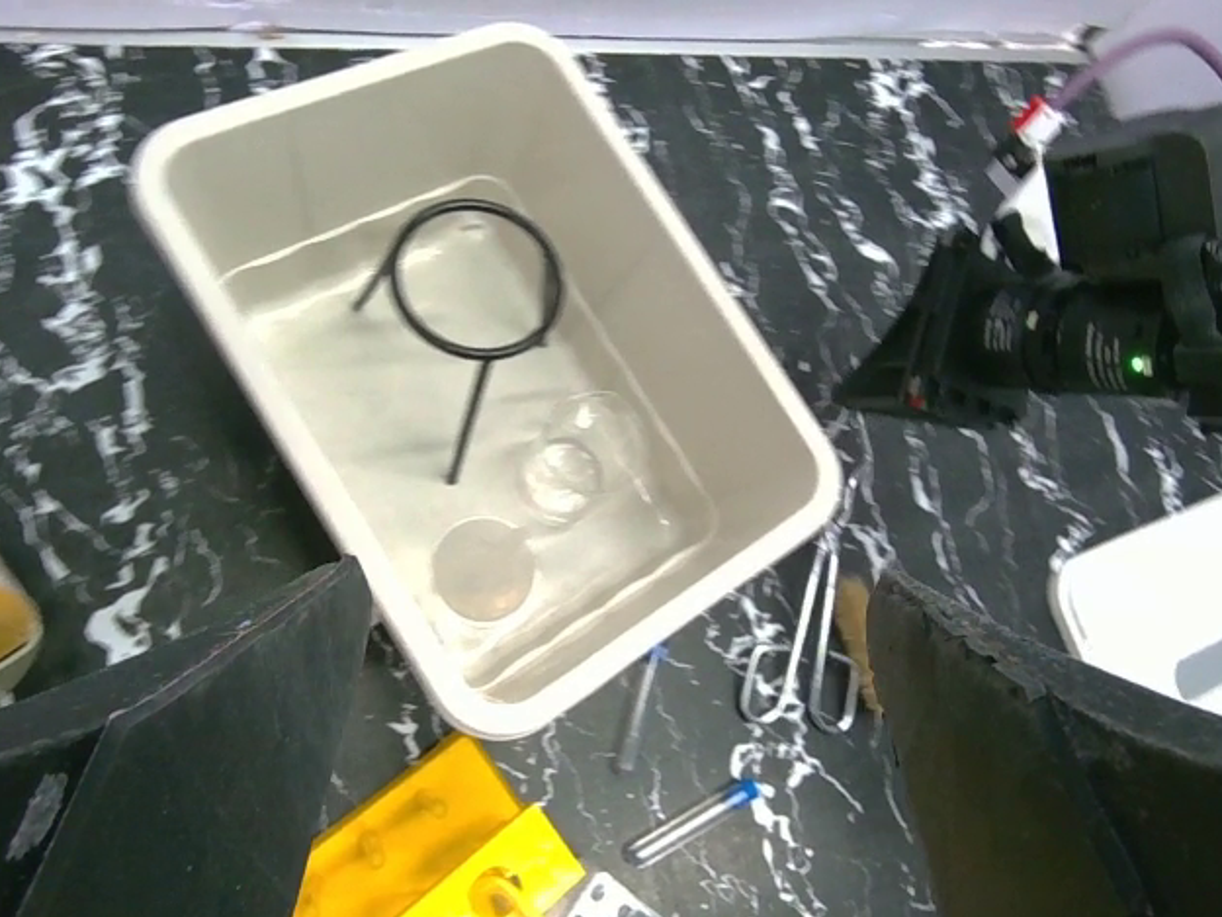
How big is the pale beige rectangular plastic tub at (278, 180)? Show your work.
Actual size ≈ 28.7 cm
Edges: (321, 77), (669, 634)
Apparent size = √((669 − 321)² + (634 − 77)²) = 657 px
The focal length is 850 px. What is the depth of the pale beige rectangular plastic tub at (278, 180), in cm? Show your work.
Distance = focal length × actual size ÷ apparent size = 850 × 28.7 ÷ 657 = 37.1 cm
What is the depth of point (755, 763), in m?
0.503
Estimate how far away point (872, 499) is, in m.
0.578
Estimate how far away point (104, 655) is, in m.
0.414
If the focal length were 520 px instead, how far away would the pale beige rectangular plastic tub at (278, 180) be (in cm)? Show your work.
Distance = focal length × actual size ÷ apparent size = 520 × 28.7 ÷ 657 = 22.7 cm
